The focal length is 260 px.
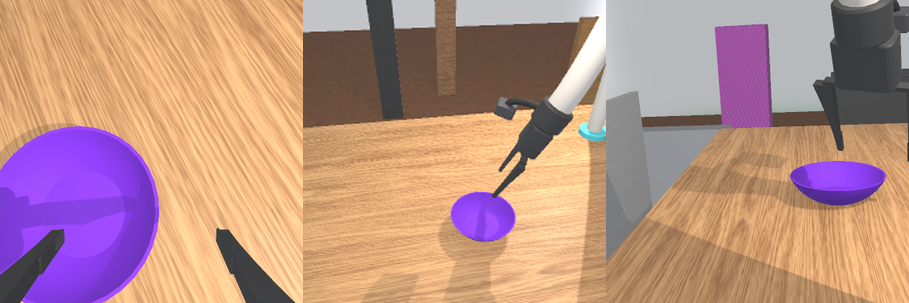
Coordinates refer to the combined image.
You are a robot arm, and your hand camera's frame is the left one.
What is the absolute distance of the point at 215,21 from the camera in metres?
0.29

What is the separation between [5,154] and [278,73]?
289 millimetres

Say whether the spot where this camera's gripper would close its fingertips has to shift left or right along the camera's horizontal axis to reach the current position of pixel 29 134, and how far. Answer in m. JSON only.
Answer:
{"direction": "left", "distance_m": 0.118}

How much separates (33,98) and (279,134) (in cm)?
25.4

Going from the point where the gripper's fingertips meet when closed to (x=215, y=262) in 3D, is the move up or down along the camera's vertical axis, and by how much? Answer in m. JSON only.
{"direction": "down", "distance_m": 0.044}

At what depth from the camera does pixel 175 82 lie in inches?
10.72

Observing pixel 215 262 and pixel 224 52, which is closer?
pixel 215 262

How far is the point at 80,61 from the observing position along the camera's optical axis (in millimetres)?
289

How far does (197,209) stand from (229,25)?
0.20m

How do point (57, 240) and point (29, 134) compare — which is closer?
point (57, 240)

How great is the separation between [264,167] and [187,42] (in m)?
0.15

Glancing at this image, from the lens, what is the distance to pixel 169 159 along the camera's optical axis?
0.25 meters

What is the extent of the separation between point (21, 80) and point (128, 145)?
160mm

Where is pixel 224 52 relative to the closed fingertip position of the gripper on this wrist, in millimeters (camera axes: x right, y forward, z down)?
(84, 119, -155)

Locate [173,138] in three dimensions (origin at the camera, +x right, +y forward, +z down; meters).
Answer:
(0.022, 0.256, -0.013)

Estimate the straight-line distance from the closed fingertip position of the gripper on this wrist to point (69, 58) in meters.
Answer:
0.22

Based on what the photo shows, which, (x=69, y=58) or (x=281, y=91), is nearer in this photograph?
(x=281, y=91)

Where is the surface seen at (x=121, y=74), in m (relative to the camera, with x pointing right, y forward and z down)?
(-0.032, 0.281, -0.083)

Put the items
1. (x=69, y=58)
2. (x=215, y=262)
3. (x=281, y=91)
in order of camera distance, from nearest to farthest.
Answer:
(x=215, y=262)
(x=281, y=91)
(x=69, y=58)

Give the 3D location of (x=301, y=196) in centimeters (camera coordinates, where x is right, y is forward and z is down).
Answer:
(13.3, 23.1, 4.0)

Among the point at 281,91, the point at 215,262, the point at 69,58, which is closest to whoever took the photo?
the point at 215,262

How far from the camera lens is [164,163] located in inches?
9.85

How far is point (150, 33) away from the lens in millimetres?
291

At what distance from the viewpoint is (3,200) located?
0.23 meters

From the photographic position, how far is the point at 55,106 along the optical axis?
0.908 ft

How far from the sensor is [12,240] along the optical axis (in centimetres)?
22.2

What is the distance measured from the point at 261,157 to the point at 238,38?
0.435ft
